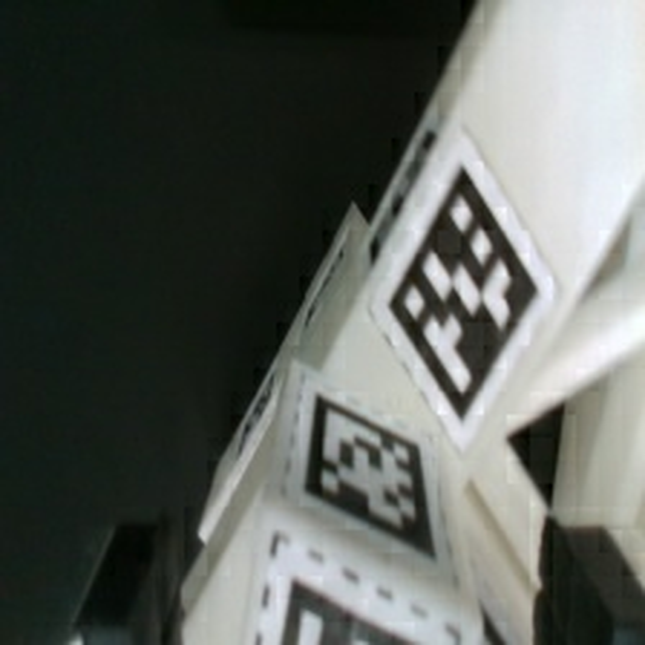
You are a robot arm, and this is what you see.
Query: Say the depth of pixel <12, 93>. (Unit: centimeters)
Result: Around 18.6 cm.
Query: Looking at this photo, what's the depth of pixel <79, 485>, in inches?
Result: It's about 8.3 in away.
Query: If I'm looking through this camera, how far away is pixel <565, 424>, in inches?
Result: The camera is 7.0 in from pixel <565, 424>.
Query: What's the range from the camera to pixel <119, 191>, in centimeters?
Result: I'd say 18.8 cm.
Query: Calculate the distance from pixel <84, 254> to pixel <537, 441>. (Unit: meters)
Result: Close to 0.194 m.
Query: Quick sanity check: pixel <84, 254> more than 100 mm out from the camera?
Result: yes
